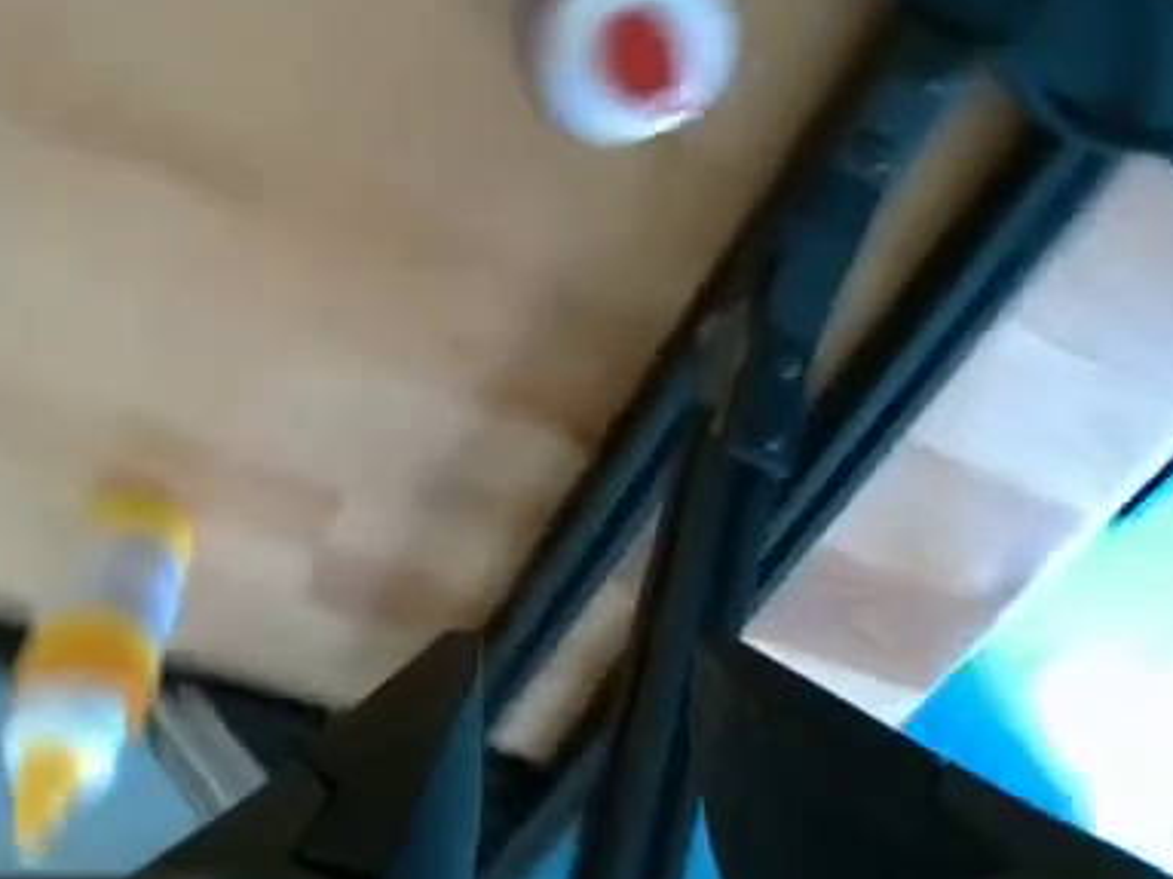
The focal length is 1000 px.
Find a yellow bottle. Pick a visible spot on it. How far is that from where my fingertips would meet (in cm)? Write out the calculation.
Where the fingertips would meet: at (601, 678), depth ≈ 10.9 cm
Yellow bottle: at (90, 663), depth ≈ 25.4 cm
Forward = object depth - fingertip depth = 25.4 - 10.9 = 14.5 cm
Right of the fingertips ≈ -11.7 cm
Down from the fingertips ≈ 2.1 cm
Distance = √(forward² + right² + down²) = √(14.5² + (-11.7)² + 2.1²) = 18.7 cm
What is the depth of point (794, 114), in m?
0.26
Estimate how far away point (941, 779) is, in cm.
7.1
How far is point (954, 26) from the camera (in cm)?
22.4
